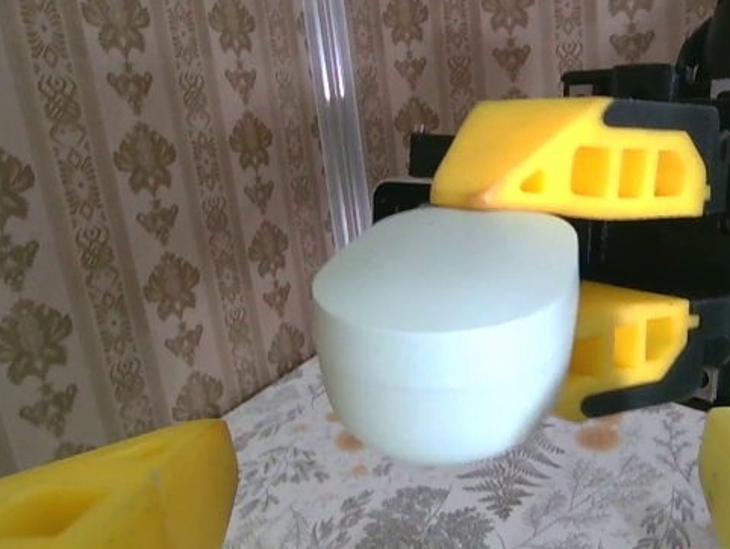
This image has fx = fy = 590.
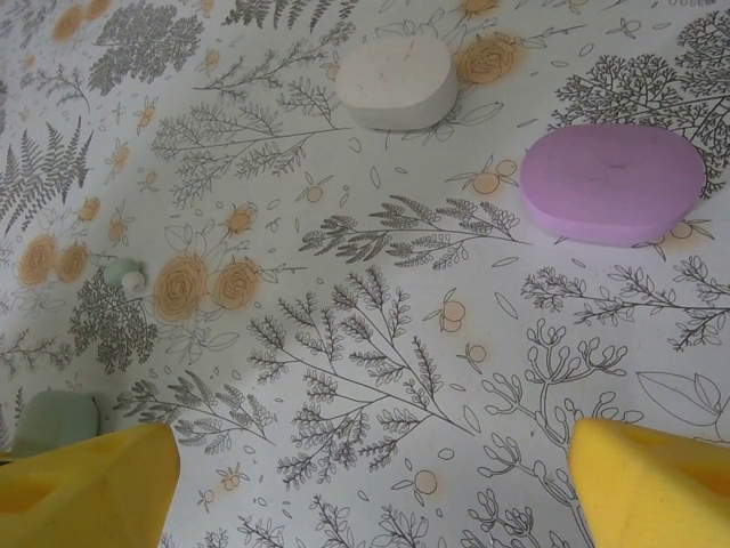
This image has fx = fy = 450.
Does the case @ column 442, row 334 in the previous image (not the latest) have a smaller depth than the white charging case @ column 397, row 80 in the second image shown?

Yes.

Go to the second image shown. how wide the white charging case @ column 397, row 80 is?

2.4 inches.

